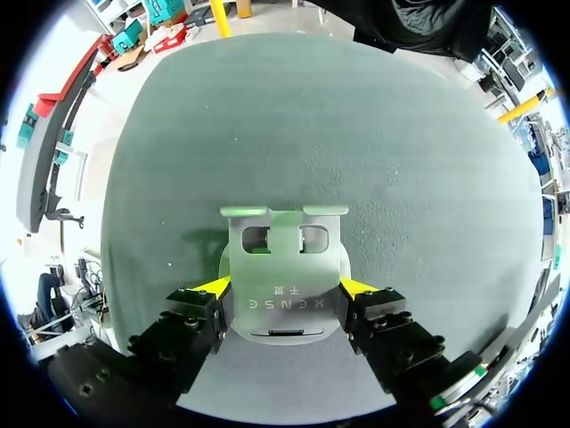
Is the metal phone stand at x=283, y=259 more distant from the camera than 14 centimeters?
No
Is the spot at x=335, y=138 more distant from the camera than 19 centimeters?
No
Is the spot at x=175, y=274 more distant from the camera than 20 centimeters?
No
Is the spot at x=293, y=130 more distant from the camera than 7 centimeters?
Yes
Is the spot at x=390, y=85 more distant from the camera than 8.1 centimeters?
Yes
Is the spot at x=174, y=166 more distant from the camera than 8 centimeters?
Yes
